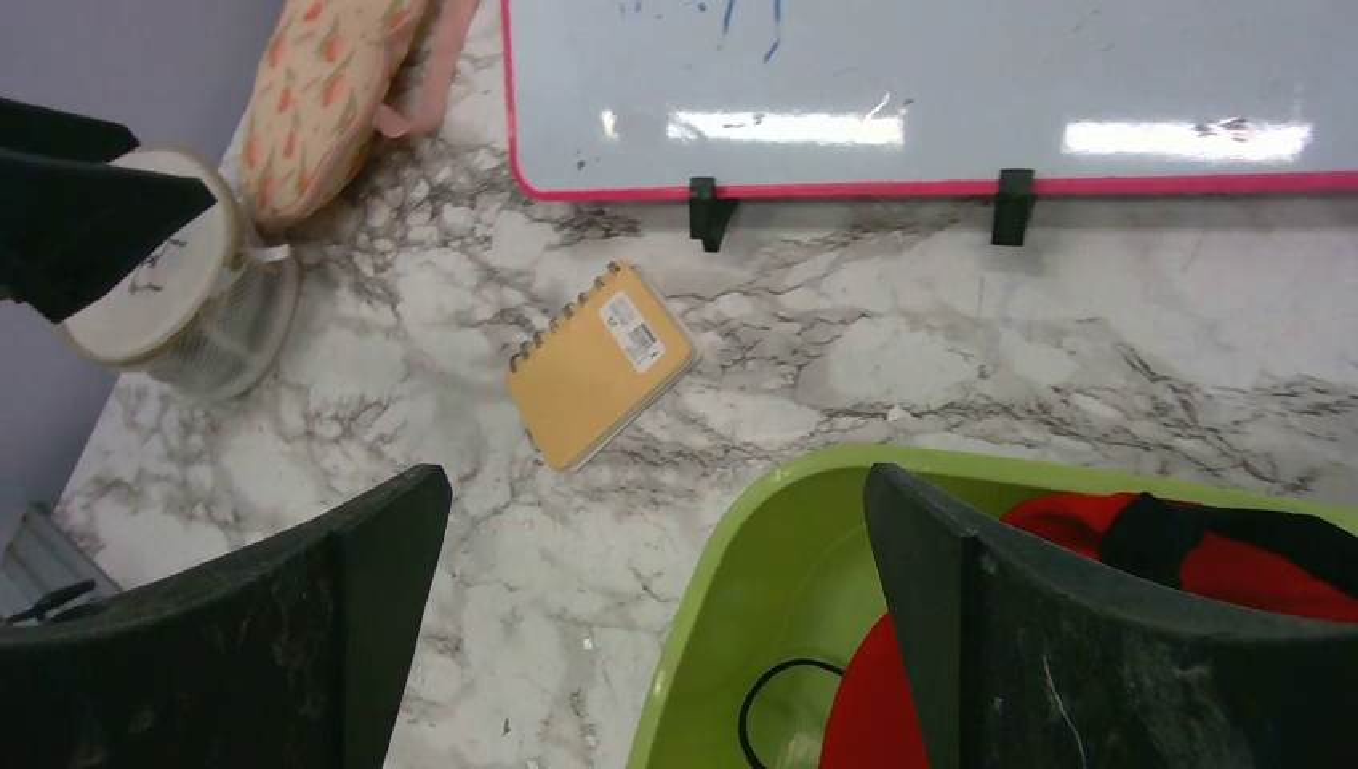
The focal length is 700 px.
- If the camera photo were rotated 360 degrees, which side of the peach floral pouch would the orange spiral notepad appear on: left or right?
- Right
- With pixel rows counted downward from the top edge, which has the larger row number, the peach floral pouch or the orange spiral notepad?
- The orange spiral notepad
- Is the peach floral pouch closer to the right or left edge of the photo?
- Left
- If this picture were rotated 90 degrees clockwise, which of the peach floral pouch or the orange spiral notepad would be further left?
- The orange spiral notepad
